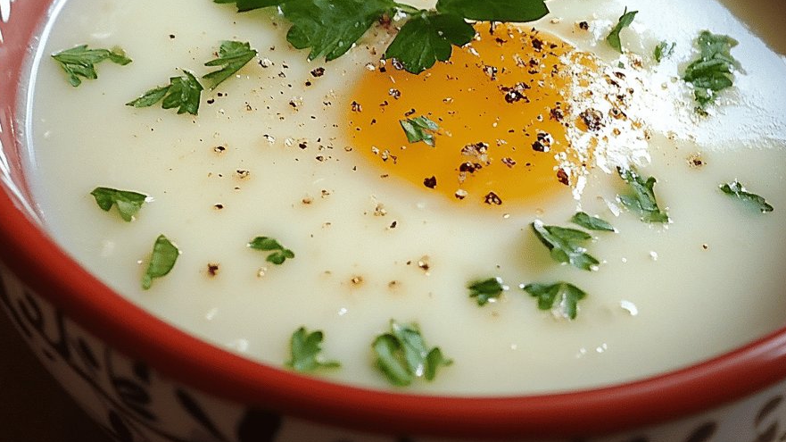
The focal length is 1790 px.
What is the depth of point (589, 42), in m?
0.294
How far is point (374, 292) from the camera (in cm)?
25.3
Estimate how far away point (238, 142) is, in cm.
27.3
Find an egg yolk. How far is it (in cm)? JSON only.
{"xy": [478, 116], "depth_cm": 27.9}
